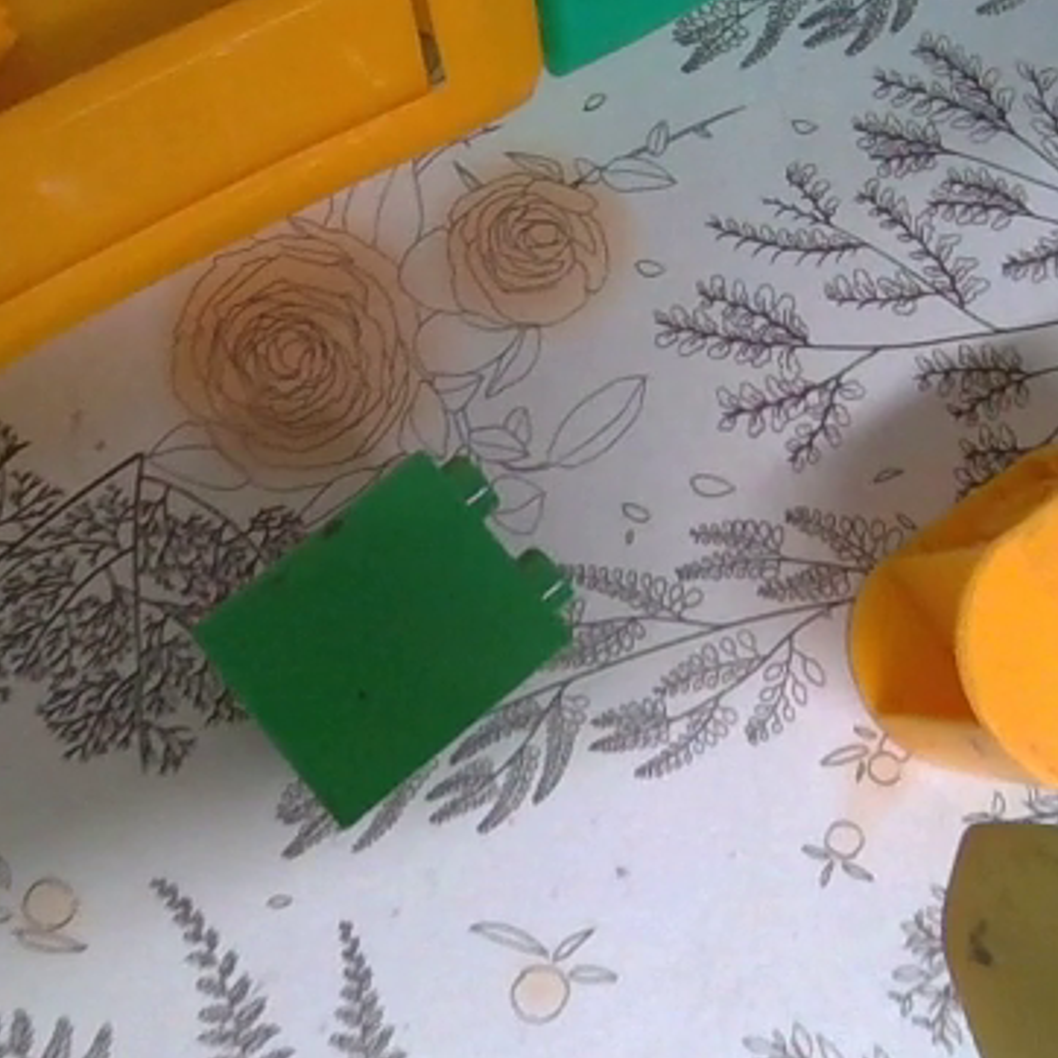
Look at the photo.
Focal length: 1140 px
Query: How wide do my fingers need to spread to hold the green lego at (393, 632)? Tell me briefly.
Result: Maybe 3.7cm.
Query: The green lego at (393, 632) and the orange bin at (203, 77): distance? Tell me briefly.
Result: Best guess: 7.3cm.
